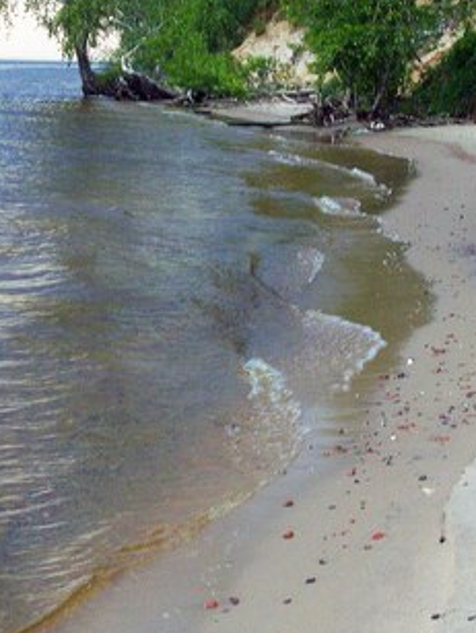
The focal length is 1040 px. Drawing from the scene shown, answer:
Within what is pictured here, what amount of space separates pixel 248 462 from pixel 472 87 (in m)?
29.9

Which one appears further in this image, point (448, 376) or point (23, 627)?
point (448, 376)

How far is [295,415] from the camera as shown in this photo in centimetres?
774

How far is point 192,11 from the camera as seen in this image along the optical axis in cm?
5169

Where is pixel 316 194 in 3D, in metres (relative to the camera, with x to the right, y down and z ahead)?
(1.52, -2.36, 19.99)

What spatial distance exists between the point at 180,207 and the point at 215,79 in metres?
33.3

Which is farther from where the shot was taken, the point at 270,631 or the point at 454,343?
the point at 454,343

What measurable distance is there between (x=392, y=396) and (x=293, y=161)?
1888 centimetres

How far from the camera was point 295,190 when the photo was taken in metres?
20.7

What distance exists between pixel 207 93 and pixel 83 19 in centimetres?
703

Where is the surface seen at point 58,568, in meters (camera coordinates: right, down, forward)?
(-0.92, 1.30, 5.48)

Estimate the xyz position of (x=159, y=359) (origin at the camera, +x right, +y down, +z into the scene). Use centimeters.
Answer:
(-69, 38, 924)

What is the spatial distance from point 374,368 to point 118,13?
4724cm

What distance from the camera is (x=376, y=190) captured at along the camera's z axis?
20.1 meters

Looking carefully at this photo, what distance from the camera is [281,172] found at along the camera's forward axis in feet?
78.7

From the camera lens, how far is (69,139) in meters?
33.2

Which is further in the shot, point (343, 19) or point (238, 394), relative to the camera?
point (343, 19)

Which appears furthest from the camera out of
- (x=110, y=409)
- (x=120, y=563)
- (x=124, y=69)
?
(x=124, y=69)

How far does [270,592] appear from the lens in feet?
16.6

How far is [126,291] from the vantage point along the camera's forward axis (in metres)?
11.9

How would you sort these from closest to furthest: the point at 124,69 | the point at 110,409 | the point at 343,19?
the point at 110,409 → the point at 343,19 → the point at 124,69

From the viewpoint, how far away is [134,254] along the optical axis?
1425 cm

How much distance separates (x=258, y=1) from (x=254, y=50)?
3.93 metres
